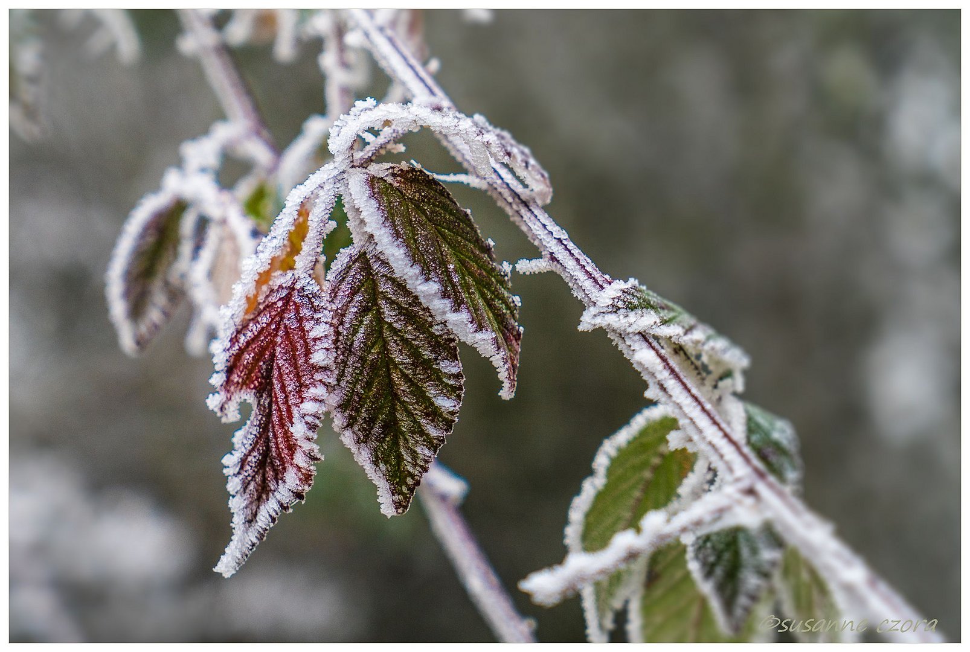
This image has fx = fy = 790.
**How far away does the frost-covered branch at (650, 354) sit from the point where this was shot? Use a full sentence.**
The scene depth at the frost-covered branch at (650, 354) is 13.7 cm.

**How far away does the point at (798, 532) sit from the point where this was shot? Tell me briefly.**
The scene depth at the point at (798, 532) is 11.8 cm.

**How far away does the point at (401, 410) sit from the point where this was shot? Tell me briefly.**
The scene depth at the point at (401, 410) is 13.3 cm.

**How far away does the point at (480, 332) sit from the point where this was shot? Tell me briefly.**
The scene depth at the point at (480, 332) is 13.2 cm.

**How far away does the point at (521, 188) sit from the point where this was shot? Tell me briefly.**
The scene depth at the point at (521, 188) is 15.0 cm.

**distance from the frost-covered branch at (650, 354) to the point at (798, 532)? Use a full sentence.**
The direct distance between the frost-covered branch at (650, 354) and the point at (798, 532) works out to 3.7 cm.

